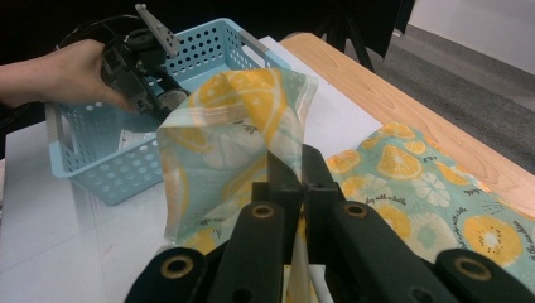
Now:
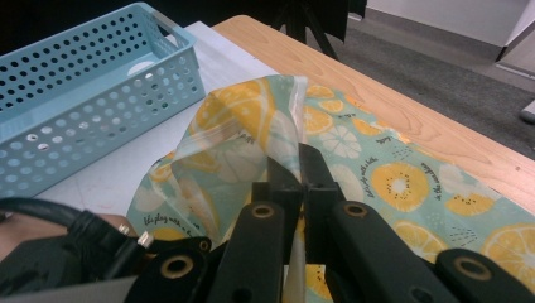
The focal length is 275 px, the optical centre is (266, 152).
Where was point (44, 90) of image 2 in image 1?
hidden
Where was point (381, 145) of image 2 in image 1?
[470, 197]
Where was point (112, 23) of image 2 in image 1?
[198, 35]
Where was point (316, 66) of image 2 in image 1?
[388, 98]
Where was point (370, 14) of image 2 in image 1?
[411, 31]
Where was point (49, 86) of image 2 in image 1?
hidden
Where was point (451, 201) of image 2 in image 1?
out of view
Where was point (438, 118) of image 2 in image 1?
[516, 169]
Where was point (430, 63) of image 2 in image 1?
[469, 89]
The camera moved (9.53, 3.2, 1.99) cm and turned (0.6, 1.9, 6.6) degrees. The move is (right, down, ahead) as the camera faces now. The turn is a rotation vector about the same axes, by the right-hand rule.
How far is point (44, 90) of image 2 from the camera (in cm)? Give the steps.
Same point in image 1: hidden, so can't triangulate
Estimated depth ≈ 42.9 cm
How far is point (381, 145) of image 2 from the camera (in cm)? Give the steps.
Same point in image 1: (470, 197)
Lens distortion: small
Corrected for the turn = (470, 197) rotated by (-0.6, -1.9, -6.6) degrees = (460, 176)
Shift in x = 460 - 381 = 79 px
Pixels from centre = 460 - 266 = 194 px
Depth = (focal length * move right - pixels from centre * move ahead) / shift = (275 * 9.53 - 194 * 1.99) / 79 = (2620.75 - 386.06) / 79 = 2234.69 / 79 = 28.3 cm
